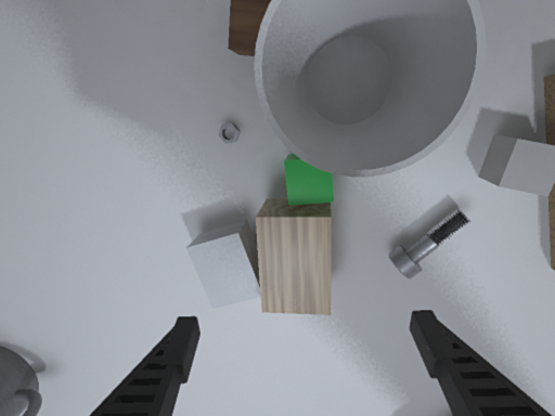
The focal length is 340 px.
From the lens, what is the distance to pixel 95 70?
0.241m

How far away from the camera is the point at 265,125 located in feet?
0.777

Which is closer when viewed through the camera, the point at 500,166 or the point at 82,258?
the point at 500,166

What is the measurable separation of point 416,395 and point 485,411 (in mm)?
214

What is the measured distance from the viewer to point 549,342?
257mm

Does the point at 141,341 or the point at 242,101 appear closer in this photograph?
the point at 242,101

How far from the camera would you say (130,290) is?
0.959 feet

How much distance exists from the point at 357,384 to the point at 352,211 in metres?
0.154

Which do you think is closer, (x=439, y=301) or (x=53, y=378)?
(x=439, y=301)

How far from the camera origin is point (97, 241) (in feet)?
0.925

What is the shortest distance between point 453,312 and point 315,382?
5.08 inches

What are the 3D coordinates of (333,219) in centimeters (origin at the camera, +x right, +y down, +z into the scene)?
(4.1, 0.8, 25.0)

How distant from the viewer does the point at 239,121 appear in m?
0.238

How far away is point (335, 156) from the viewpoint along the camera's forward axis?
0.509 ft

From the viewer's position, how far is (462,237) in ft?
0.794

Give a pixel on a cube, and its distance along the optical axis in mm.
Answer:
[519,165], 197 mm

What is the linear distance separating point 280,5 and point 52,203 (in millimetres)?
247

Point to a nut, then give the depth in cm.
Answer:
(223, 134), 23.9 cm

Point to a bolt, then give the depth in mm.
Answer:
[425,246], 230 mm

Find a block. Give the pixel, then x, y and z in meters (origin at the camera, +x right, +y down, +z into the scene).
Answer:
(295, 257), at (0.011, 0.031, 0.216)

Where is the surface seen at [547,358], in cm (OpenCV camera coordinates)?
(20.7, 11.5, 26.0)

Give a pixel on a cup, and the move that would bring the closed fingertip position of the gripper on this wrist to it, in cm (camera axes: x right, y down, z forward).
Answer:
(368,78), offset (4.6, -13.0, 7.3)
